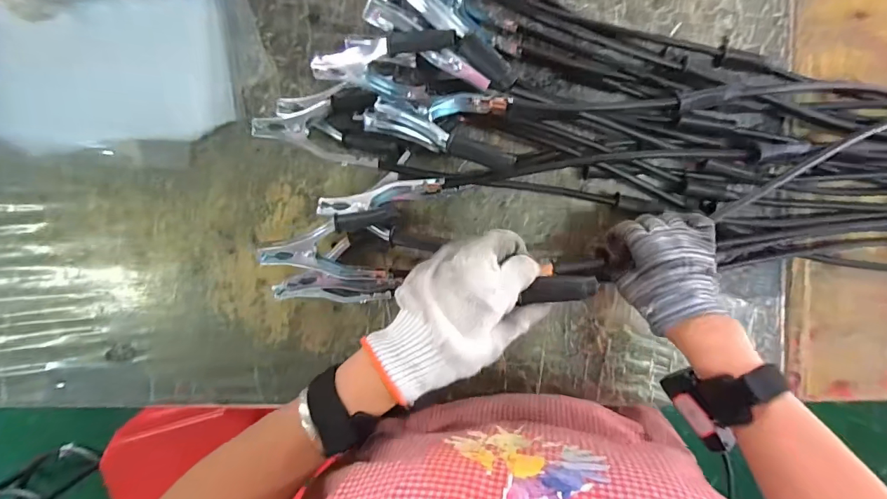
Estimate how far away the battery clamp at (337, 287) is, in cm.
46.7
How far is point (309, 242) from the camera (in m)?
0.41
